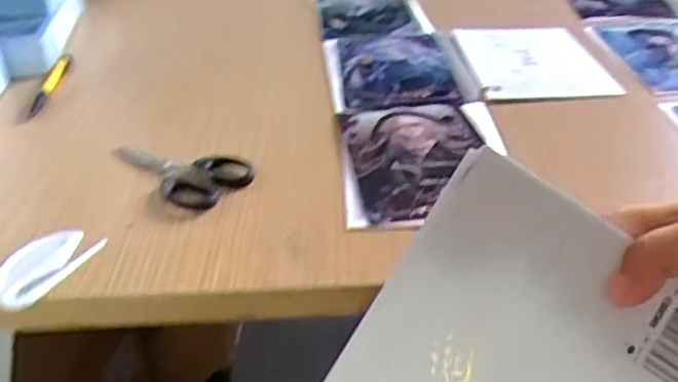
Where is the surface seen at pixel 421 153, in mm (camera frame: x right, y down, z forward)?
(65, -29, 524)

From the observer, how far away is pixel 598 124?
0.591 m

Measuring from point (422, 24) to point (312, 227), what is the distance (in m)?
0.406

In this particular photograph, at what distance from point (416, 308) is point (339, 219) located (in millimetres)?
184

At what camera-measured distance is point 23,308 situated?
0.401 m

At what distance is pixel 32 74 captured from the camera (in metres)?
0.696

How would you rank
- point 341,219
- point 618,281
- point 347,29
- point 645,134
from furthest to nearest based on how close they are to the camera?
point 347,29 > point 645,134 > point 341,219 > point 618,281

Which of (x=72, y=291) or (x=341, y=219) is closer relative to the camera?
(x=72, y=291)

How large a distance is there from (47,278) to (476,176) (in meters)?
0.283

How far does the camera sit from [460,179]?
0.290 m

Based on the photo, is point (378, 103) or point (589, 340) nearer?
point (589, 340)

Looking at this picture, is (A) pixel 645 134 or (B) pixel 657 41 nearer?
(A) pixel 645 134

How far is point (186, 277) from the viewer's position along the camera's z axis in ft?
1.364

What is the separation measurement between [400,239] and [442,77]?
0.264 m

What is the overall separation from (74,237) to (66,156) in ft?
0.480

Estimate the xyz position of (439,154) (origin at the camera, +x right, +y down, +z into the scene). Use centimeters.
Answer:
(7.7, -2.8, 51.2)

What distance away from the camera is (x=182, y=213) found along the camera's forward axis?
474 millimetres

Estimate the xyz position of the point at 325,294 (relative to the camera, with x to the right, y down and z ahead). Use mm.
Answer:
(-8, 62, 404)

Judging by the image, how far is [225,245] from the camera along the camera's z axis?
43.9 cm

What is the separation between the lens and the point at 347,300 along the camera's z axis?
40.6 centimetres

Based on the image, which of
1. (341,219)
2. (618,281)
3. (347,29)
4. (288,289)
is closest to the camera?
(618,281)

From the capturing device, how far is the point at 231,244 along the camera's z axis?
1.442 feet

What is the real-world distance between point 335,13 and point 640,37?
35.4 centimetres
